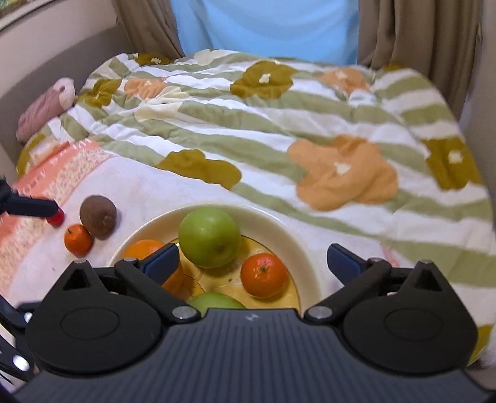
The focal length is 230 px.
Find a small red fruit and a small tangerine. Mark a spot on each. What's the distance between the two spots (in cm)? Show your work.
Small red fruit: at (56, 219), depth ≈ 25.8 cm
Small tangerine: at (263, 274), depth ≈ 16.8 cm
Difference across the image ≈ 30.5 cm
Depth difference = 25.8 − 16.8 = 9.0 cm
Distance = √(difference across the image² + depth difference²) = √(30.5² + 9.0²) = 31.8 cm
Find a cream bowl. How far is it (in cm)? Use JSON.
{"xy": [272, 219], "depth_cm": 20.1}
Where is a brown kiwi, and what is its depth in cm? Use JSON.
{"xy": [99, 216], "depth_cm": 23.1}
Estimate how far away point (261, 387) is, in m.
0.03
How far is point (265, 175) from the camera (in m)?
0.53
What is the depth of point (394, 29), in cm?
63.2
